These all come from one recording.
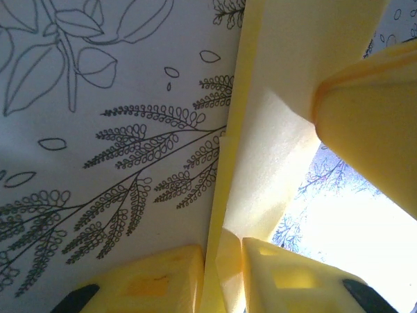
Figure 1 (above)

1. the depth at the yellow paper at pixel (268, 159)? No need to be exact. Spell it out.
ninety-three millimetres
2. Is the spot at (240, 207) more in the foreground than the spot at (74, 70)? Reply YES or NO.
NO
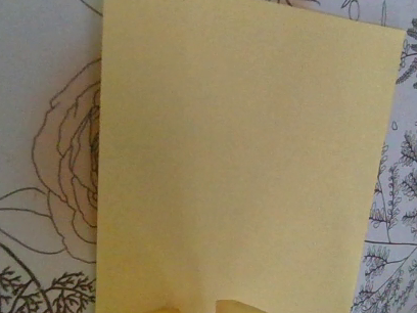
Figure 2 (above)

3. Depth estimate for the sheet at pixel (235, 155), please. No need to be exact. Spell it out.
ninety millimetres
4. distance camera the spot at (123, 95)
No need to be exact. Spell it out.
seventy millimetres
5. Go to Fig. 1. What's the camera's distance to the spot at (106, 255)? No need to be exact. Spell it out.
seventy-six millimetres
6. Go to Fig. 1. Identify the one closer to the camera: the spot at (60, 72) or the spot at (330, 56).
the spot at (60, 72)
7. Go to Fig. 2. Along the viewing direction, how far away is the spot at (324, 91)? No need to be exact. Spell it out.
one hundred five millimetres
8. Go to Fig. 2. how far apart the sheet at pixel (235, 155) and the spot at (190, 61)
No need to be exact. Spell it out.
twenty-four millimetres
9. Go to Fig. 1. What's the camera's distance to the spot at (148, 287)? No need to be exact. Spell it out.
seventy-three millimetres
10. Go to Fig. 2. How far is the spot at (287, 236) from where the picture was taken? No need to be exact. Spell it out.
one hundred nine millimetres
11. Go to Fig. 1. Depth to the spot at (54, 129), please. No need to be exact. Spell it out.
sixty-two millimetres
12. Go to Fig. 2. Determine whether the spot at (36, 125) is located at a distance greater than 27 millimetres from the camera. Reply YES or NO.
YES
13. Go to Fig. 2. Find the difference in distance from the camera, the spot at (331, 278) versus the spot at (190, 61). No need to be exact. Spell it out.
fifty-one millimetres
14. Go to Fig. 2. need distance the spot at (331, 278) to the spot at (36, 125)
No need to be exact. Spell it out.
one hundred four millimetres
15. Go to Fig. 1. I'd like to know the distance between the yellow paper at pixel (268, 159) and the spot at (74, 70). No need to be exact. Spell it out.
sixty-four millimetres
